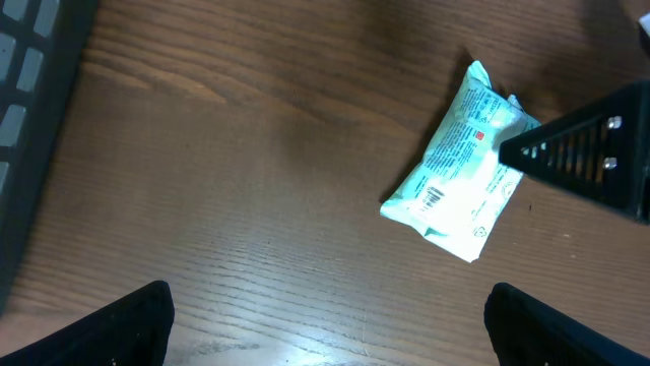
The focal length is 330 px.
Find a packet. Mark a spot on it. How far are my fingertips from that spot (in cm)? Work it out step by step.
Where the fingertips would meet: pixel (324, 300), depth ~ 9.5 cm
Packet: pixel (450, 198), depth ~ 23.9 cm
Ahead = object depth - fingertip depth = 23.9 - 9.5 = 14.4 cm
Right of the fingertips ~ 9.0 cm
Down from the fingertips ~ -2.3 cm
Total distance = sqrt(ahead**2 + right**2 + down**2) = sqrt(14.4**2 + 9.0**2 + (-2.3)**2) = 17.1 cm
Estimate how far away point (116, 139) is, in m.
0.256
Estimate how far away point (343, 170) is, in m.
0.263
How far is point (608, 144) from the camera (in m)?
0.167
